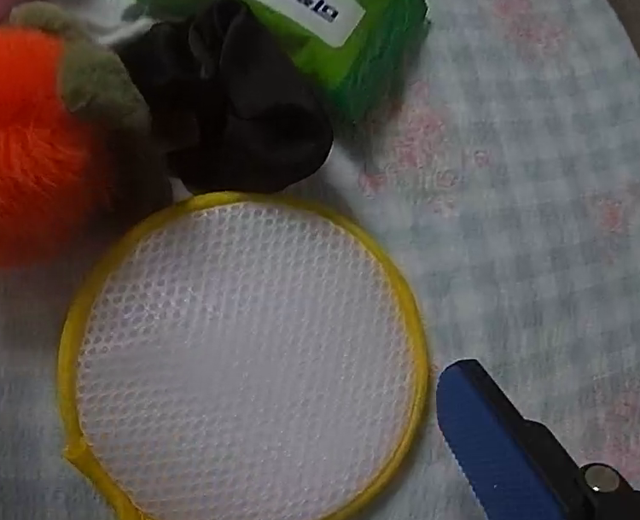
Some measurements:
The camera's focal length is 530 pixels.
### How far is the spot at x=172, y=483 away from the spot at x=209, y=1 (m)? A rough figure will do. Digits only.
0.15

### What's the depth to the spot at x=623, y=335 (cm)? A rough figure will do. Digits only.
18

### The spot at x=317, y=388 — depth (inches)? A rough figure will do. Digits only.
6

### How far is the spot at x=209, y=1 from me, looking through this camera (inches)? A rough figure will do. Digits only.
6

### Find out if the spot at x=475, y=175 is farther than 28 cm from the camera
no

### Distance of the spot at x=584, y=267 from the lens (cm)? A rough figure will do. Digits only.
18

